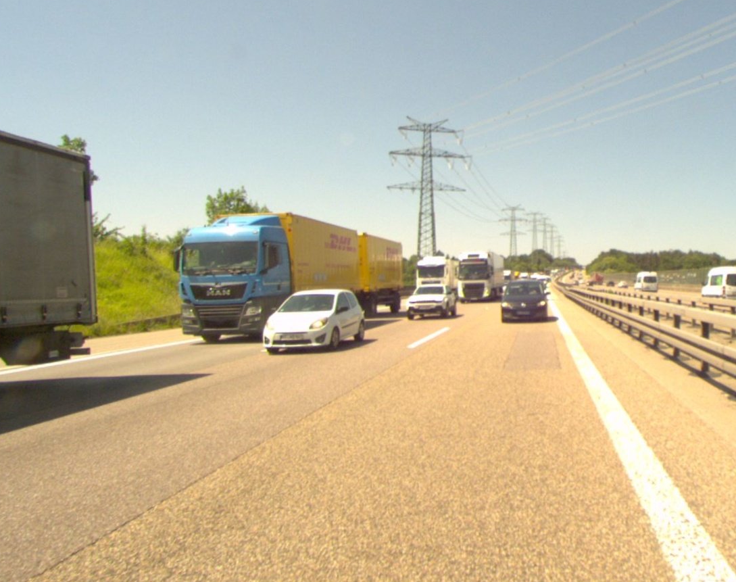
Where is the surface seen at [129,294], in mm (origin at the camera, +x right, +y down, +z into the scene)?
(-10485, 173, 33349)

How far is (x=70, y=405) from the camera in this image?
1070 centimetres

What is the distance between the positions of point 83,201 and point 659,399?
10.1 meters

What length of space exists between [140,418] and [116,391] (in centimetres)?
292

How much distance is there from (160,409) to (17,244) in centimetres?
346

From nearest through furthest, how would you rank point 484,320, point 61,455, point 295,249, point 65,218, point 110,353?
point 61,455 < point 65,218 < point 110,353 < point 295,249 < point 484,320

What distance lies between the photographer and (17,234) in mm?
10991

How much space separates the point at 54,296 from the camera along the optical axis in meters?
11.6

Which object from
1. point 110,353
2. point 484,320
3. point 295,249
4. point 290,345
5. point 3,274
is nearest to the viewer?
point 3,274

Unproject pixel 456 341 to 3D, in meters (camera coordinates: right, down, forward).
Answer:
(2.66, 1.41, 17.29)

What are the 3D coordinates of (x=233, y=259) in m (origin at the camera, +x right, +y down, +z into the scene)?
(-3.80, -0.98, 21.23)

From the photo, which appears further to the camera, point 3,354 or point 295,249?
point 295,249

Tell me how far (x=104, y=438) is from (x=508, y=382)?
17.8 feet

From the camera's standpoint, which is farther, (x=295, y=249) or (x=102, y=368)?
(x=295, y=249)

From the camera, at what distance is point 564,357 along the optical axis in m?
12.3

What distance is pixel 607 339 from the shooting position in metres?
15.3

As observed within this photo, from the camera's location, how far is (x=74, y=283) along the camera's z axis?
12.0m

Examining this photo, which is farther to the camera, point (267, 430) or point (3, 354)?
point (3, 354)

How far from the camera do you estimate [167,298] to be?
3592 cm

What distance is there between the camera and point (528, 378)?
1014 centimetres

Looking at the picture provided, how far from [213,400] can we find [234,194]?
1230 inches

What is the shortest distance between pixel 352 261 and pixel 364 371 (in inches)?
578

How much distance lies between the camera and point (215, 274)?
19.2 meters
